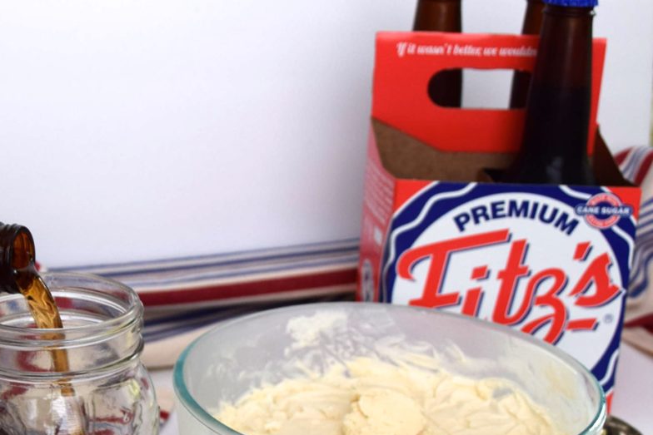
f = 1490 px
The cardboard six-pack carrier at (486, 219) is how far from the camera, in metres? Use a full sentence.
Looking through the camera, the cardboard six-pack carrier at (486, 219) is about 0.746 m away.

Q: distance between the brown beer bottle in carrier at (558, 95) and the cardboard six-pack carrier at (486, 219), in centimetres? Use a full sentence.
As the crow flies, the brown beer bottle in carrier at (558, 95) to the cardboard six-pack carrier at (486, 219) is 7.2 cm.

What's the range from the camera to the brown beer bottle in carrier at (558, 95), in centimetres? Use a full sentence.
The brown beer bottle in carrier at (558, 95) is at a depth of 74.6 cm.

